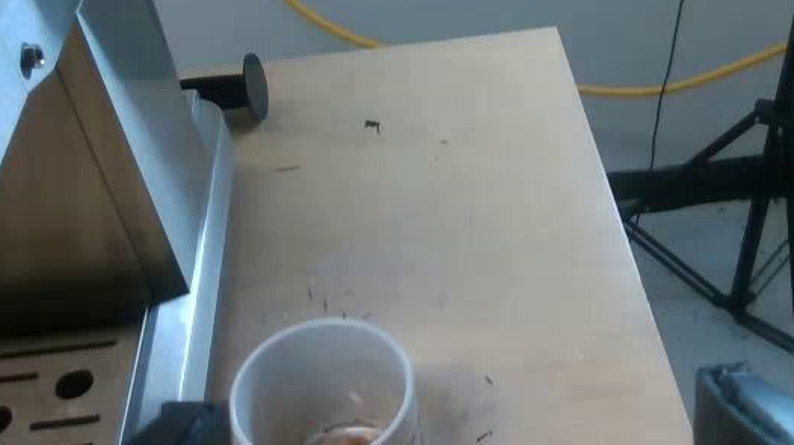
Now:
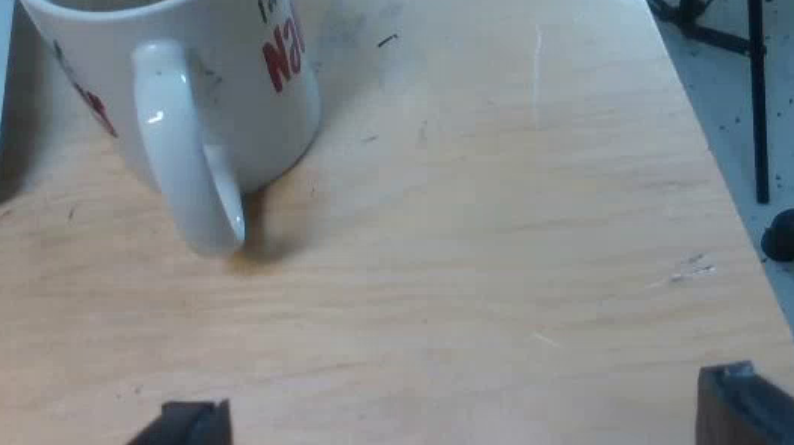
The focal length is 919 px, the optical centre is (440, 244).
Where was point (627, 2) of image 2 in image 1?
[673, 420]
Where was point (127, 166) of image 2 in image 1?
out of view
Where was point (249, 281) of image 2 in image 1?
out of view
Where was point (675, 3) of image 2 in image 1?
[727, 291]
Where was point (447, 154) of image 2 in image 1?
out of view
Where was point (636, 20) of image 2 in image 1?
[680, 438]
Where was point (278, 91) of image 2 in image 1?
out of view
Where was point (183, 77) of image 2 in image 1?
out of view
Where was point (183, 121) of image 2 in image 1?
out of view
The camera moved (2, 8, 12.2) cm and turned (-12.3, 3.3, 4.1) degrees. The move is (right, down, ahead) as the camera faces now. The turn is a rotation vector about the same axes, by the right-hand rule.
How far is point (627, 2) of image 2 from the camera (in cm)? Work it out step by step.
Match in image 1: (673, 420)
Lens distortion: small
Without the rotation = (673, 420) rotated by (12.3, -3.3, -4.1) degrees = (619, 205)
Disparity in y = 205 - 2 = 203 px
Pixels from centre = 205 - 244 = -39 px
Depth = (focal length * move down - pixels from centre * move ahead) / disparity = (919 * 8 - (-39) * 12.2) / 203 = (7352 - (-475.8)) / 203 = 7827.8 / 203 = 38.6 cm
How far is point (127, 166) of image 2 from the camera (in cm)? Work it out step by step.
Match in image 1: out of view, so can't triangulate
Depth by eye ≈ 35.1 cm
